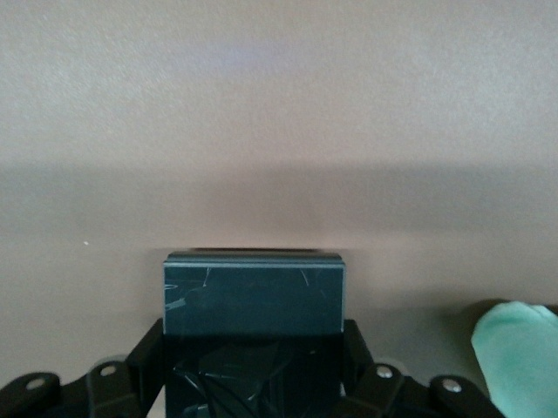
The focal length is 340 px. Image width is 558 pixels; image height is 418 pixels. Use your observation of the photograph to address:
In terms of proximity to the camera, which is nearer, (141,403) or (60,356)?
(141,403)

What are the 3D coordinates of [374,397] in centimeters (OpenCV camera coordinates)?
(2.7, 5.4, 9.6)

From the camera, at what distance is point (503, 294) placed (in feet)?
0.548

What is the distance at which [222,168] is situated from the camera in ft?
0.485

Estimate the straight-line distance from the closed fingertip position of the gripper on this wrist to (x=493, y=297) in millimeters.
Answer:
118

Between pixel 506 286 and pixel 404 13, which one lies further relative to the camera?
pixel 506 286

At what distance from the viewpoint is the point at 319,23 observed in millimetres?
137

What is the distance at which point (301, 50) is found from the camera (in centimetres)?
13.9

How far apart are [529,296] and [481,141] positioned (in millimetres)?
84

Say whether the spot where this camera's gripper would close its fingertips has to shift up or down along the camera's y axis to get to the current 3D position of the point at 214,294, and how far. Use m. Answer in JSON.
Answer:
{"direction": "up", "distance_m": 0.026}

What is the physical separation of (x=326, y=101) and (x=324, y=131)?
0.012m

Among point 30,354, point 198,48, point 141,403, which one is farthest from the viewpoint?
point 30,354

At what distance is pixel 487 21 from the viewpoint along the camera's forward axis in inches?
5.48

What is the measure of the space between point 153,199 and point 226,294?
0.054 meters

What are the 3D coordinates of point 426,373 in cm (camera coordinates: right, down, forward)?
(7.6, 8.5, 17.5)

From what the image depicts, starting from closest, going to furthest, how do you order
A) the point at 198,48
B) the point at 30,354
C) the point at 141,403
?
the point at 141,403 < the point at 198,48 < the point at 30,354

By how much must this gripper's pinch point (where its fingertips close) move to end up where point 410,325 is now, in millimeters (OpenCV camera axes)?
(76, -2, 5)

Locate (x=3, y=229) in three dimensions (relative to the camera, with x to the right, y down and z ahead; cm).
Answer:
(-12.4, 0.9, 15.0)

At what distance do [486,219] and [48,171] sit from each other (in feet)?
0.653

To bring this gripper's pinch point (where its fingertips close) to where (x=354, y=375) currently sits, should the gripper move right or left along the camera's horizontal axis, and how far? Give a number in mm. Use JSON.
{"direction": "right", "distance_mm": 37}

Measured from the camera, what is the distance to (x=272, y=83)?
0.462ft

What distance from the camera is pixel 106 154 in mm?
144

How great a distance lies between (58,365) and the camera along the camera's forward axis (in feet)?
0.541

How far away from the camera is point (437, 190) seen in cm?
15.4

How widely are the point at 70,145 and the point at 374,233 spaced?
0.459 ft

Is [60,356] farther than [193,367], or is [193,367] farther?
[60,356]

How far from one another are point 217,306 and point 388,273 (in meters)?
0.082
